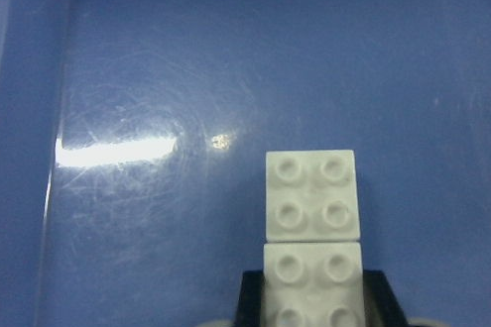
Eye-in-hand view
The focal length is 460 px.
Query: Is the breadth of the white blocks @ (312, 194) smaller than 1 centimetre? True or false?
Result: false
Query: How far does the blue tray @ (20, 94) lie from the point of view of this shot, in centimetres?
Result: That's 18.3 centimetres.
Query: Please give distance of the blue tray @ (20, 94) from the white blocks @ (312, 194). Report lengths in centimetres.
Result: Around 12.2 centimetres.
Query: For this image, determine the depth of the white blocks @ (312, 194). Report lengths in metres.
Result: That's 0.160 metres.
